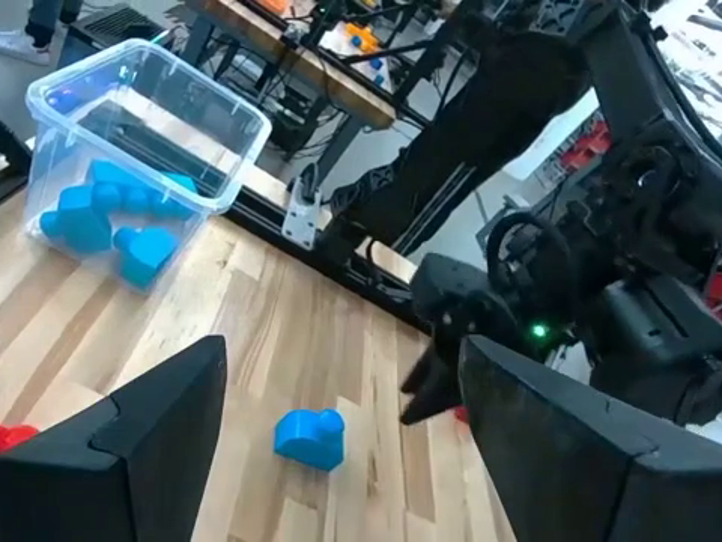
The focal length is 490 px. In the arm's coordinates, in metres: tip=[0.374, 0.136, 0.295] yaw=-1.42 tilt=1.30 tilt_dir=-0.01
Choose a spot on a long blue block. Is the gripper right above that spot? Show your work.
Long blue block: pixel (309, 431)
Where the gripper would land: below the picture
Error right in the picture ≈ 0.144 m
Error up in the picture ≈ 0.193 m
Picture right, in the arm's axes = (cos(yaw), sin(yaw)) = (cos(-1.42), sin(-1.42)) = (0.150, -0.989)
Picture up, in the arm's axes = (-sin(yaw), cos(yaw)) = (0.989, 0.150)
Move = error right × picture right + error up × picture up = 0.144 × (0.150, -0.989) + 0.193 × (0.989, 0.150) = (0.212, -0.113) m
Goal = tip + move = (0.374, 0.136) + (0.212, -0.113) = (0.586, 0.023) m
Length of the move = √(0.212² + (-0.113)²) = 0.240 m
Lined up (within 0.02 m)? 0.240 ≥ 0.02, so no
